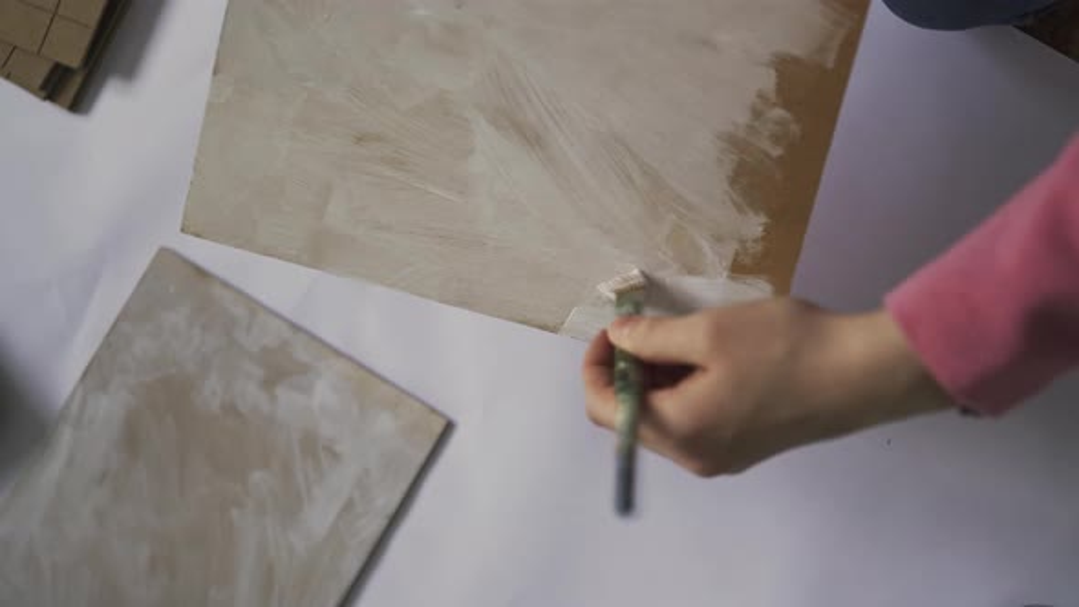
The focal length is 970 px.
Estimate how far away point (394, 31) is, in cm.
58.7
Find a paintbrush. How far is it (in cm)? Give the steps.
Pixel: (626, 388)
Edges: (626, 514), (628, 273)
Apparent size = √((628 - 626)² + (514 - 273)²) = 241 px
Actual size ≈ 12.0 cm
Depth = focal length · actual size / apparent size = 970 · 12.0 / 241 = 48.3 cm
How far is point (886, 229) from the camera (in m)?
0.686
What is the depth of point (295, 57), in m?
0.591
